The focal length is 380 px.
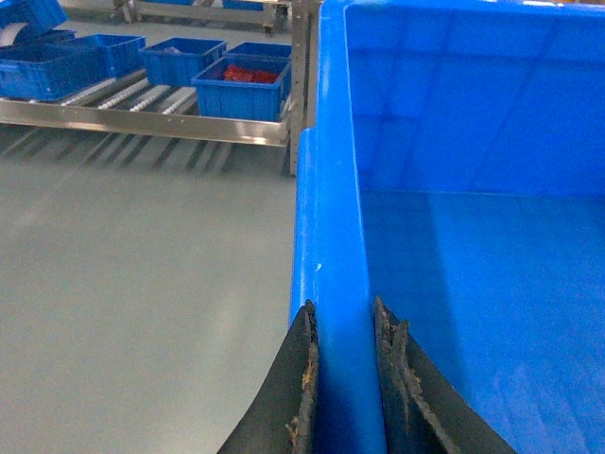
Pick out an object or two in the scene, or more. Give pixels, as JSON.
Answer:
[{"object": "metal roller shelf", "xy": [141, 113]}]

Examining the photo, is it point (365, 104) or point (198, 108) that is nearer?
point (365, 104)

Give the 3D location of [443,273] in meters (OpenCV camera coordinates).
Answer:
(0.102, 0.030, 0.295)

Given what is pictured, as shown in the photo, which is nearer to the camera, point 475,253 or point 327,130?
point 327,130

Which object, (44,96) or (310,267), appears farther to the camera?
(44,96)

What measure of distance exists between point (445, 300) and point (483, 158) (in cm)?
12.1

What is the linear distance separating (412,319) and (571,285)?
132mm

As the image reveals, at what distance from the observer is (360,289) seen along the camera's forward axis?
100 mm

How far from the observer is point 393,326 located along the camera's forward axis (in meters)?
0.080

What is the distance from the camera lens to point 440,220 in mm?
321

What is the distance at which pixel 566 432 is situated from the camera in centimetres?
22.5

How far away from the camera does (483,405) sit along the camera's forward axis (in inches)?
9.16

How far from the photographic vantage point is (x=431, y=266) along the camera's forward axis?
298 mm

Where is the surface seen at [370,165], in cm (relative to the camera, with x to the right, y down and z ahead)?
(4.7, -5.6, 31.0)

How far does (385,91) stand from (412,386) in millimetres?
226

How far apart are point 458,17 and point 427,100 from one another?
56 mm

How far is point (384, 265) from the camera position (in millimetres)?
295

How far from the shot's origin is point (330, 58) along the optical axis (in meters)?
0.183
